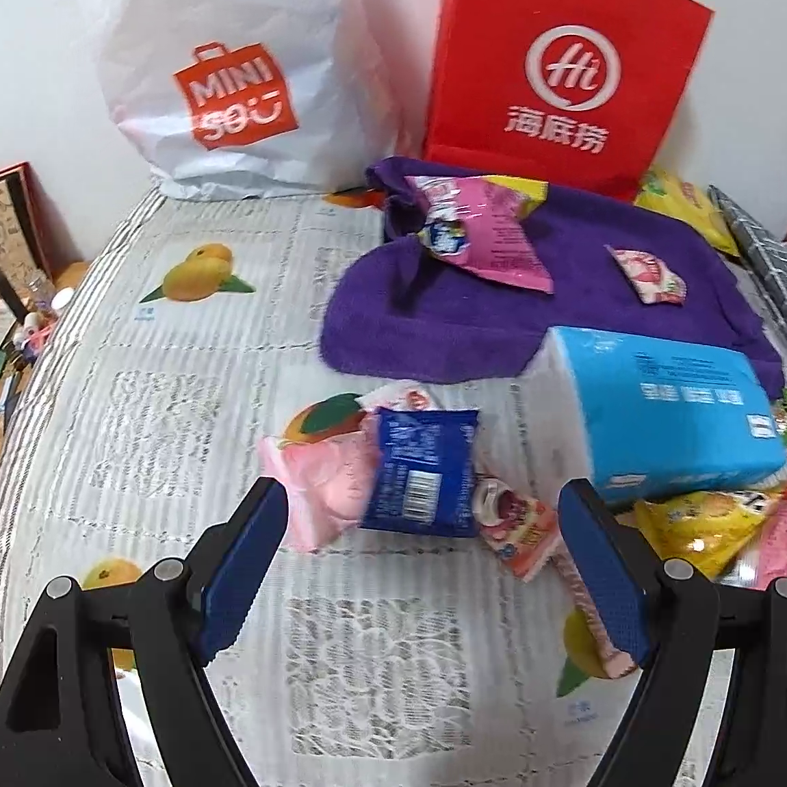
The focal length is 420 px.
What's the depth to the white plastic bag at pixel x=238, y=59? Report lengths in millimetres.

It's 222 millimetres away.

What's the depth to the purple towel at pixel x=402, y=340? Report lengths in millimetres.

It's 223 millimetres away.

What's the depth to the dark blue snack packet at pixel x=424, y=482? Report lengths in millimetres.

It's 176 millimetres away.

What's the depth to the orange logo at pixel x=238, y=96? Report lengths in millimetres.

It's 256 millimetres away.

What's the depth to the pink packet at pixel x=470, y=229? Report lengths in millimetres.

It's 263 millimetres away.

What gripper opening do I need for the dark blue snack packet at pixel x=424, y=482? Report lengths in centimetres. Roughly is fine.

Something like 4 centimetres.

